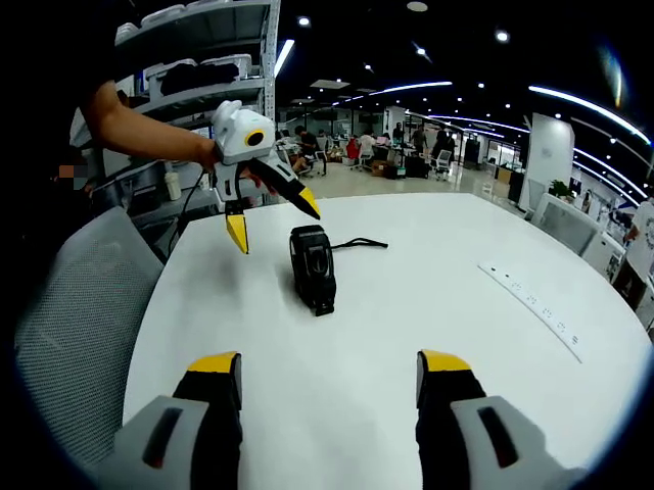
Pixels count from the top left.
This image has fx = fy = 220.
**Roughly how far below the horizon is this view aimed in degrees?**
~30°.

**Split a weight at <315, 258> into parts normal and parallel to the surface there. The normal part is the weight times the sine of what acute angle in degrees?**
~32°.

